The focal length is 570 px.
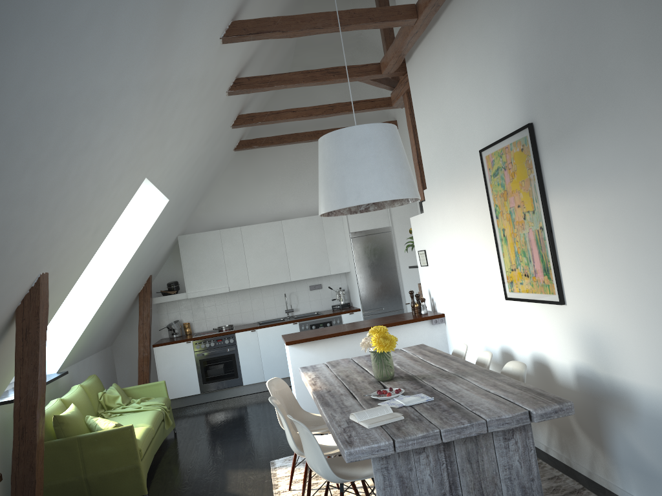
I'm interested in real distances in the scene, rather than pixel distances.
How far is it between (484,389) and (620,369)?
29.6 inches

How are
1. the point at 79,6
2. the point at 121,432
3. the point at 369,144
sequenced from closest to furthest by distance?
1. the point at 79,6
2. the point at 369,144
3. the point at 121,432

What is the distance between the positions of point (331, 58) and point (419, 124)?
3.59 m

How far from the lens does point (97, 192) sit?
3896 millimetres

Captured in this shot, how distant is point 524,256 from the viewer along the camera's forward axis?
13.2ft

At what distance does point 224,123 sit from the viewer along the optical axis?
6.64 m

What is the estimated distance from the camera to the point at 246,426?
6.30m

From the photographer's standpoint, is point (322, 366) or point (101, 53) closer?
point (101, 53)

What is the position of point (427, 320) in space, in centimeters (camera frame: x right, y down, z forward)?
(100, 75, 596)

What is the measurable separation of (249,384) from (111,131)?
5.23 m

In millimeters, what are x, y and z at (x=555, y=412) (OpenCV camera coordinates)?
(1064, 781, 2722)

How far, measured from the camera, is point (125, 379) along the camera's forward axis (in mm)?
8430

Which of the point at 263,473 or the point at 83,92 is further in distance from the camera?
the point at 263,473

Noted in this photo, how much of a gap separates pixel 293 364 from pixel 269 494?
1663 millimetres

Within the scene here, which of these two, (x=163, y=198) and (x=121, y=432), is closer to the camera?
(x=121, y=432)

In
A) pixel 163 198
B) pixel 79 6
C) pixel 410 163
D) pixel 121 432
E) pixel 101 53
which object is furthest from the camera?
pixel 410 163

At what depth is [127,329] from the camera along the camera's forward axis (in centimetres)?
847

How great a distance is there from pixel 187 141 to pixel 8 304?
7.98 ft

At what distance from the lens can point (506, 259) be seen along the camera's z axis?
14.1ft

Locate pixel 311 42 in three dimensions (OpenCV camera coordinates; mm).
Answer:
(-270, -2919, 8128)

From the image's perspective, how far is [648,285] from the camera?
286cm

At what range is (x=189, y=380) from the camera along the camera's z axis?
7837 mm

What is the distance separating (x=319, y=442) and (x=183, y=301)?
16.8 ft
